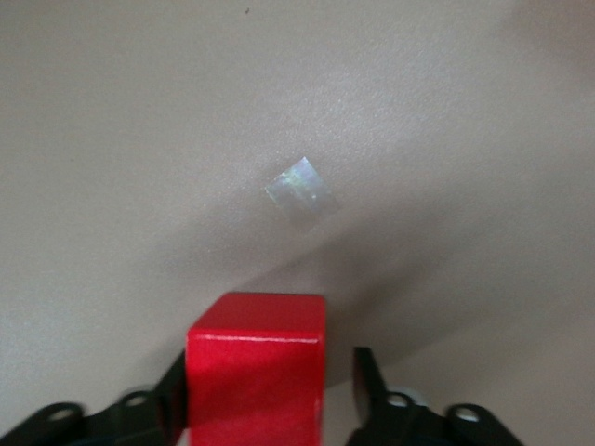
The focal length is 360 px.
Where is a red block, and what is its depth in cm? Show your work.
Location: (255, 348)
Edges: (187, 369), (323, 369)
Size in the image = 323 - 187 = 136 px
Actual size ≈ 4.8 cm
Depth = focal length * actual size / size in the image = 360 * 4.8 / 136 = 12.7 cm
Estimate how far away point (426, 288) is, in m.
0.164
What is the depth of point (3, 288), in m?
0.173
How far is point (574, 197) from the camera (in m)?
0.156
